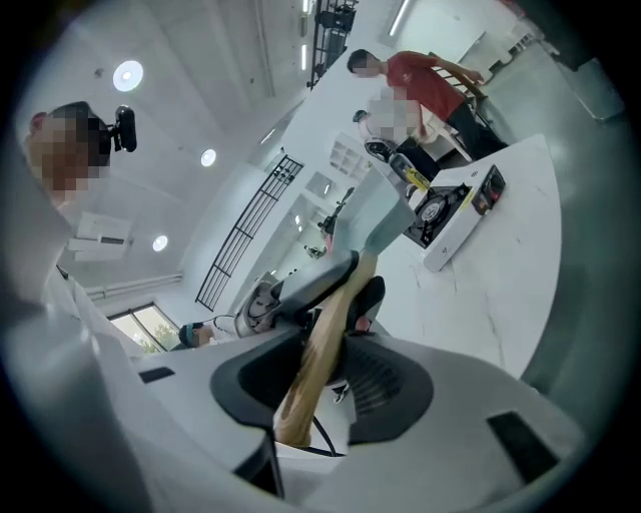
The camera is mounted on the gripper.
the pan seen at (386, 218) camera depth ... 0.152 metres
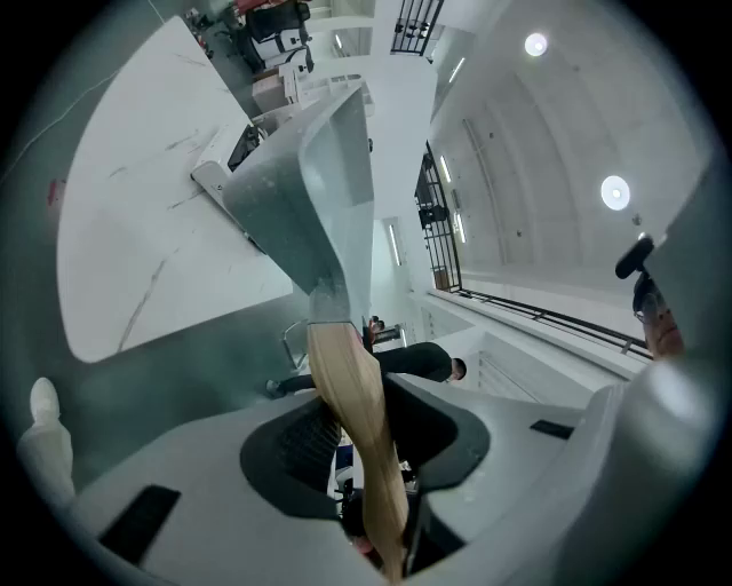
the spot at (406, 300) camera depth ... 5.604 metres
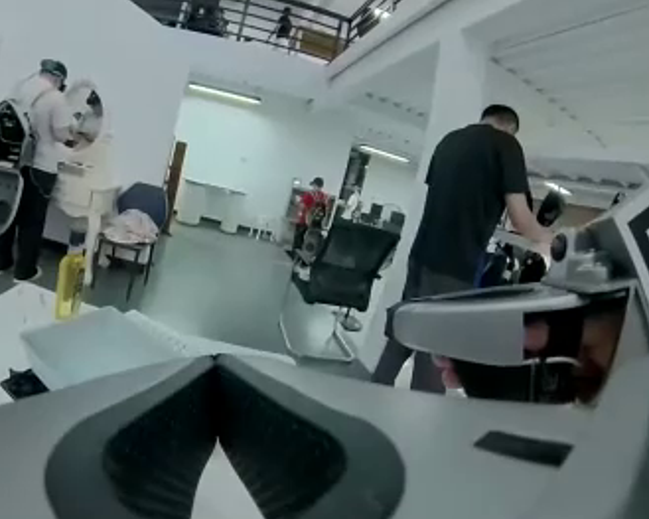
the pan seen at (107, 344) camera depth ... 0.339 metres
